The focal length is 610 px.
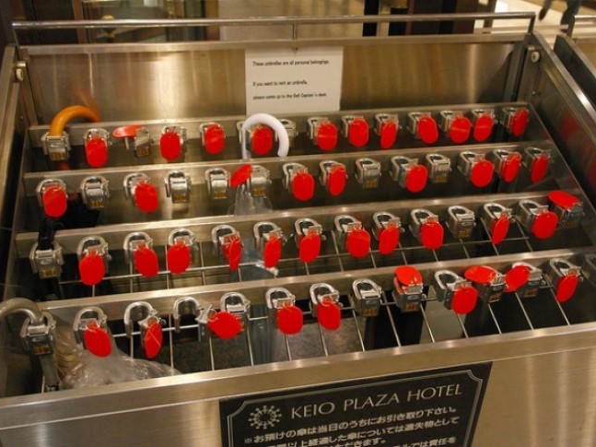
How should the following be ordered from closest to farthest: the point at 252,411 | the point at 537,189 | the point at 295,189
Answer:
the point at 252,411, the point at 295,189, the point at 537,189

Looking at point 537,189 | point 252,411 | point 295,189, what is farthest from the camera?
point 537,189

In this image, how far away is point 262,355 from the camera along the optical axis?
1634 mm

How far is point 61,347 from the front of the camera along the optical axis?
3.98 feet

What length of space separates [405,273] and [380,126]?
16.7 inches

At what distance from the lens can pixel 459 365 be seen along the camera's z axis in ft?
3.67

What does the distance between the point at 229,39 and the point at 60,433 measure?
1203mm

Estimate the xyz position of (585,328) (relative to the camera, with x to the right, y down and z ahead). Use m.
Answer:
(0.54, 0.20, 1.14)

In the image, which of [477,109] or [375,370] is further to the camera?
[477,109]

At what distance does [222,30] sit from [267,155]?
0.43 metres

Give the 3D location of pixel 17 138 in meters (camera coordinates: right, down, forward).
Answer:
(-0.61, -0.18, 1.33)

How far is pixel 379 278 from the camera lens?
123cm

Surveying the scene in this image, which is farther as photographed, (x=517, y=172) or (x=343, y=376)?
(x=517, y=172)

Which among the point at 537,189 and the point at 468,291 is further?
the point at 537,189

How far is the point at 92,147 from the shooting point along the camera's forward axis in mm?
1315

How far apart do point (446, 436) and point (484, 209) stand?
494 millimetres

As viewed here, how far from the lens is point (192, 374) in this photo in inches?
40.2

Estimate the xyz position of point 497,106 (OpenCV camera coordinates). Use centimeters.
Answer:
(51, -30, 157)

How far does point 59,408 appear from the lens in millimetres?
974

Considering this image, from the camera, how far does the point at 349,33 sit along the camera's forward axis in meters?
1.81

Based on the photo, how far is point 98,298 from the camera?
3.74 feet

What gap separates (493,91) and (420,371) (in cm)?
88

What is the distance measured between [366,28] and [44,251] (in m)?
1.11
